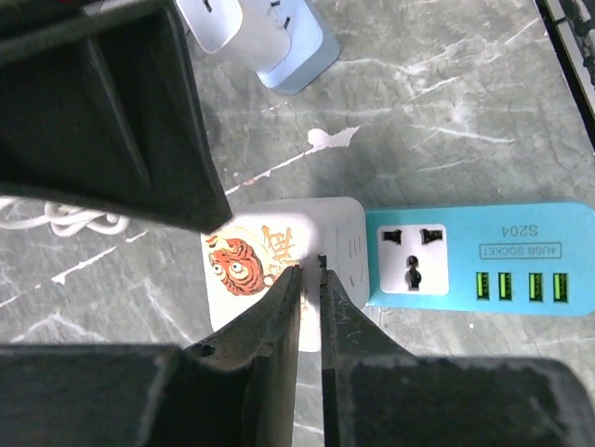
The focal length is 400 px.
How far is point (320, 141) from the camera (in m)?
0.242
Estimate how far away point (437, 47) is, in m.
0.209
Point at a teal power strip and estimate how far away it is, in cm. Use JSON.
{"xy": [521, 250], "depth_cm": 17.4}
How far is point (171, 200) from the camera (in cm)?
13.5
